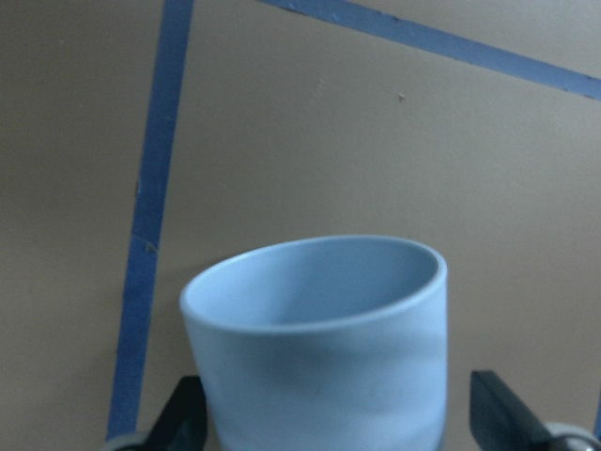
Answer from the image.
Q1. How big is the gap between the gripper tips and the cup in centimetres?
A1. 4.6 centimetres

